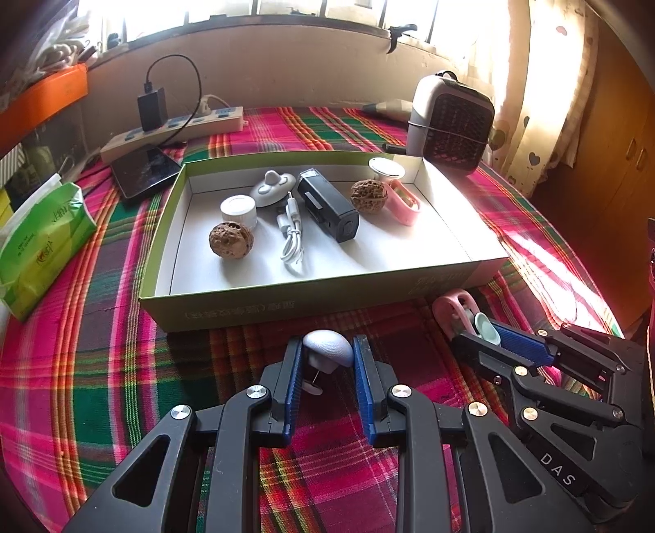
Between the point at [292, 266] and the point at [297, 490], the one that comes first in depth is the point at [297, 490].
Relative to the camera, the point at [405, 281] sits at a depth of 0.14 meters.
Seen from the camera, of the point at [329, 349] and the point at [259, 188] the further one is the point at [259, 188].
In this image, the depth of the point at [348, 261] is roughly 0.18 meters.
The point at [391, 411] is at a depth of 0.07 meters.
